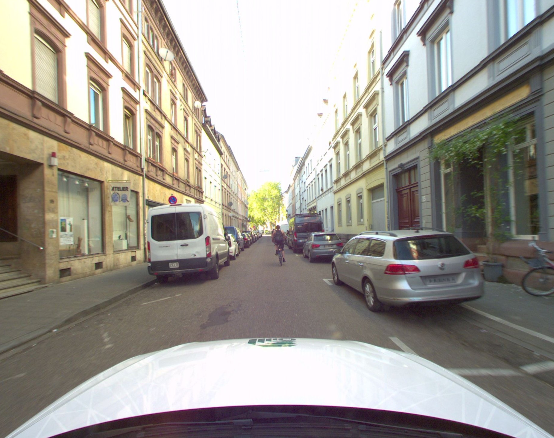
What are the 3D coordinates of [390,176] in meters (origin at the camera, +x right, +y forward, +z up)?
(5.16, 13.57, 1.88)

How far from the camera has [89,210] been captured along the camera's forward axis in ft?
36.1

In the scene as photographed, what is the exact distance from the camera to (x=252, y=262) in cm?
1425

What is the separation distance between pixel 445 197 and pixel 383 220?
5147 millimetres

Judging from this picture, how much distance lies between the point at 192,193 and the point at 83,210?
13.1 metres

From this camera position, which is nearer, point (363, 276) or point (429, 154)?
point (363, 276)

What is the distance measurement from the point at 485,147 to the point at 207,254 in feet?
25.9

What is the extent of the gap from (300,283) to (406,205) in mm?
6889

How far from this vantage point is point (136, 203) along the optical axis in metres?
13.9

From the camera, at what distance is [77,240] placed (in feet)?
34.2

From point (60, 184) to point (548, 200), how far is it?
13.0 meters

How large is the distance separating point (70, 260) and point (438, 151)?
460 inches

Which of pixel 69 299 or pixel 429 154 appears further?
pixel 429 154

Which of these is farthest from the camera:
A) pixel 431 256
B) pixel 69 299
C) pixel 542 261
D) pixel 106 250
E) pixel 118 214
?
pixel 118 214

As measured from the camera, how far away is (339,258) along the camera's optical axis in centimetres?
751

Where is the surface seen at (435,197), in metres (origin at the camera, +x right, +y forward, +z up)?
(5.33, 10.08, 0.72)

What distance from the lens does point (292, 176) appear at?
218 ft

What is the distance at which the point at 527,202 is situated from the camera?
735 cm

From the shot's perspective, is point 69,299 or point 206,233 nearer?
point 69,299

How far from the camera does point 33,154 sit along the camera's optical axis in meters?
7.71

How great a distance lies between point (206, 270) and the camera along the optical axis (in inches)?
384

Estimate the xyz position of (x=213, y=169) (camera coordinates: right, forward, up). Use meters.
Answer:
(-7.44, 33.87, 5.66)

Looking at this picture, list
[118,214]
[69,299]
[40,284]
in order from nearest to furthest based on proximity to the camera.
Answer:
[69,299], [40,284], [118,214]
